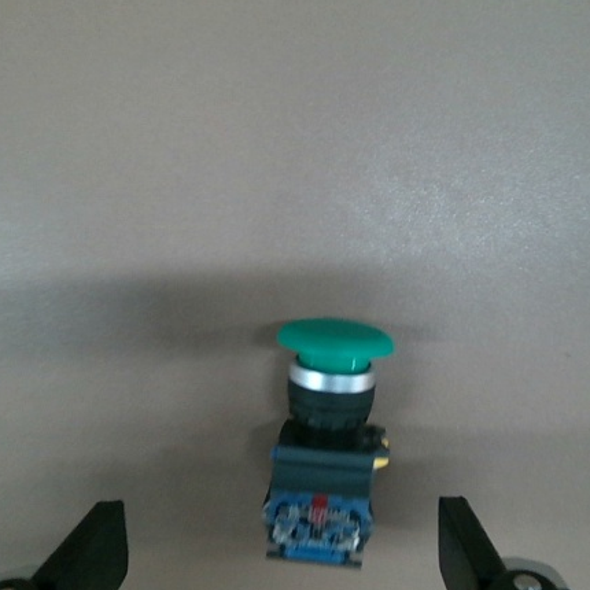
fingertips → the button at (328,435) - 2.7 cm
